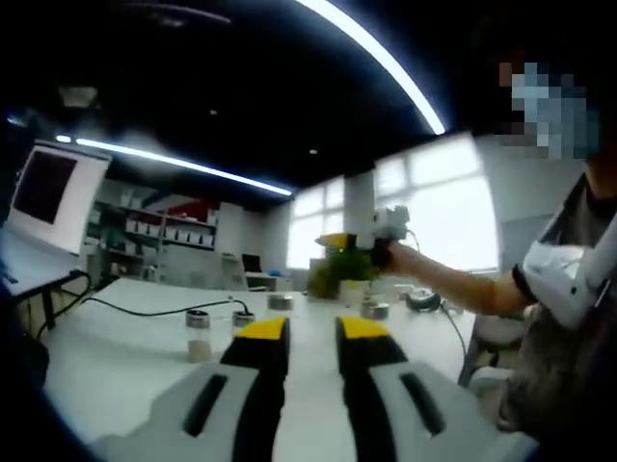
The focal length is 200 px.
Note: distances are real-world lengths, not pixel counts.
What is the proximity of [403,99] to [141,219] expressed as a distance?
5756 millimetres

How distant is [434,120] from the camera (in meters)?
1.742

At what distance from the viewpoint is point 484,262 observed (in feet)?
5.295

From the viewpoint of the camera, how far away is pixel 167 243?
3.939 metres

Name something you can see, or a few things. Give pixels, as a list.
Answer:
- white table (116,337)
- windows (439,207)

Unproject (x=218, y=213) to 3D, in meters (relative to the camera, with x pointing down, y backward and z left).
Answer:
(-0.423, -4.989, 2.529)

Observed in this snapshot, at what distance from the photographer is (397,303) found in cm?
99.9

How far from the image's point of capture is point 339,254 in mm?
1153

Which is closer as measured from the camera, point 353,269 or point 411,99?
point 353,269

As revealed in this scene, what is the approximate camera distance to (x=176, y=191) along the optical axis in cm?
439.6

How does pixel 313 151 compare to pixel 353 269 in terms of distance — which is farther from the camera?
pixel 313 151

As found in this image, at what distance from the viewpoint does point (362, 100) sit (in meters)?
2.116

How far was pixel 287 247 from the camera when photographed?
15.708ft

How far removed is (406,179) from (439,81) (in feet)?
4.972

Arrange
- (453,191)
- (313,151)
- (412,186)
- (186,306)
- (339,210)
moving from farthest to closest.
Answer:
(339,210)
(313,151)
(412,186)
(453,191)
(186,306)

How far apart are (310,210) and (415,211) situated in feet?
7.645

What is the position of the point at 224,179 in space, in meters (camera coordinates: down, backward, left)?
(-1.237, -4.594, 2.210)

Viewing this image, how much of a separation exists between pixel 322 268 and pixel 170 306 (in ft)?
2.873
